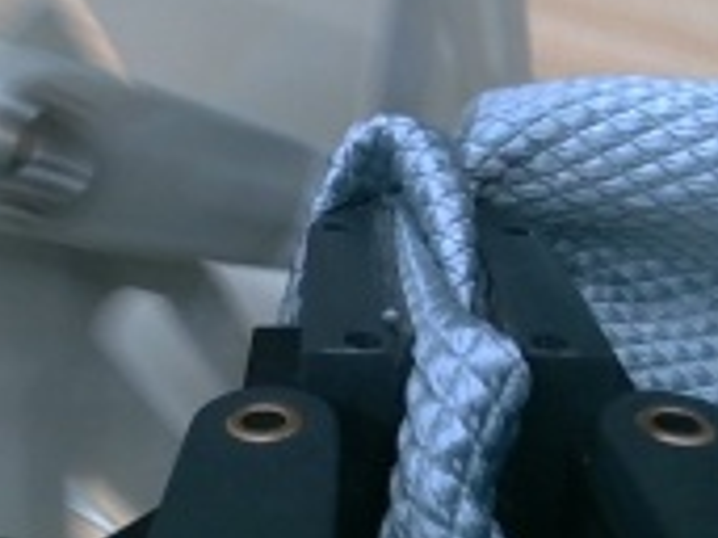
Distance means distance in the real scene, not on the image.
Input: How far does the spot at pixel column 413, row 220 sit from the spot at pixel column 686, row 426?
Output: 4.0 cm
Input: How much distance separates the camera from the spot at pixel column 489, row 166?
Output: 10.7 cm
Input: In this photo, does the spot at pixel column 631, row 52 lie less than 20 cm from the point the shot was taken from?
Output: No
